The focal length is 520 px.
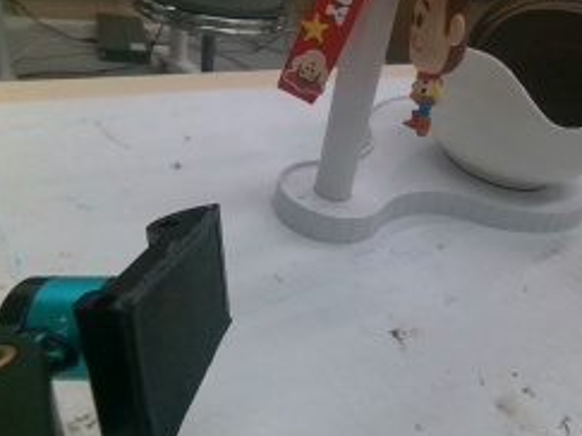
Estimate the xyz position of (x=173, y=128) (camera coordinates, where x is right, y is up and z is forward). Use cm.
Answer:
(-7.0, 5.5, 33.0)

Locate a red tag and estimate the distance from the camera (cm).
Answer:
(334, 20), 19.4 cm

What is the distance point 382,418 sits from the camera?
0.177 metres

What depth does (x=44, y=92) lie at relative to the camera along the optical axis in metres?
0.345

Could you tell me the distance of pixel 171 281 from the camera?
80mm

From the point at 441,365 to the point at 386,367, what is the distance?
2.4 cm

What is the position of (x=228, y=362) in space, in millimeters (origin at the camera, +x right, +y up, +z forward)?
(-21, -52, 189)

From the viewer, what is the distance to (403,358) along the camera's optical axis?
201mm

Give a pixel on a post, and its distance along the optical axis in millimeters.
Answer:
(350,89), 237 millimeters

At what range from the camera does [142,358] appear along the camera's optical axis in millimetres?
71

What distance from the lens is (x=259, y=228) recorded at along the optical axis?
0.846 ft

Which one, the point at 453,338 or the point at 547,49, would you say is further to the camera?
the point at 547,49

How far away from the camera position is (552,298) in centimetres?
24.6

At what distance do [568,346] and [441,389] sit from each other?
0.244 ft

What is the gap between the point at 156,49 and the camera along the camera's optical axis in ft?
6.555

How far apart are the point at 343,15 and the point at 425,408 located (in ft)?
0.484

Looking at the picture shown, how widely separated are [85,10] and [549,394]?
7.403 feet

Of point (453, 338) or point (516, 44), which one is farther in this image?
point (516, 44)

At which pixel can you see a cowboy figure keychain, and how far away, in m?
(434, 22), 0.195 m

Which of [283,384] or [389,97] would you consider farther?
[389,97]
